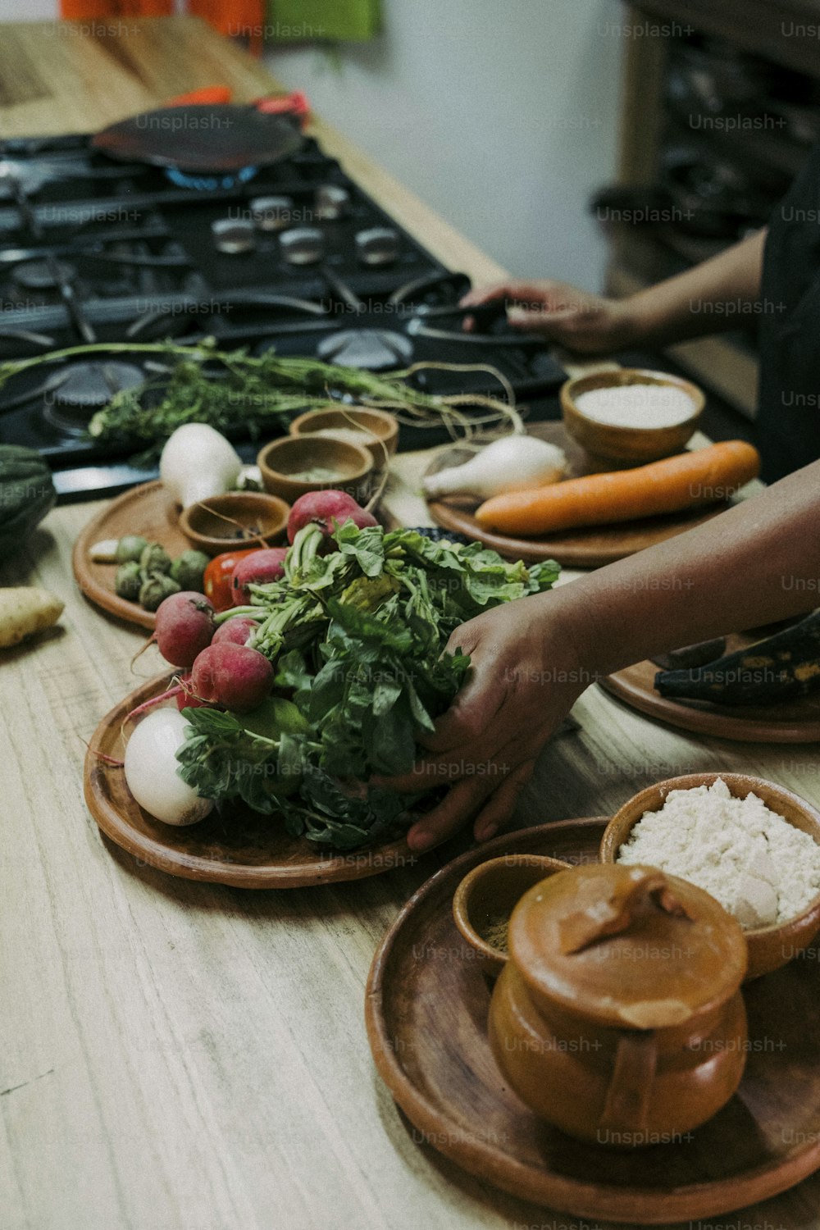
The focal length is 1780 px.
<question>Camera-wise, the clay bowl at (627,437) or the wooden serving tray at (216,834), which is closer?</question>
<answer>The wooden serving tray</answer>
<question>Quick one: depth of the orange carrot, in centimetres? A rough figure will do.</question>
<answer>135 cm</answer>
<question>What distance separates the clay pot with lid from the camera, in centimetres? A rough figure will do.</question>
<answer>85 cm</answer>
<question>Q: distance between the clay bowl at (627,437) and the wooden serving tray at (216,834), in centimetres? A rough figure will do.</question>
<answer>50 cm</answer>
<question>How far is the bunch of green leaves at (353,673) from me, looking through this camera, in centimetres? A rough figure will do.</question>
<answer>101 cm</answer>
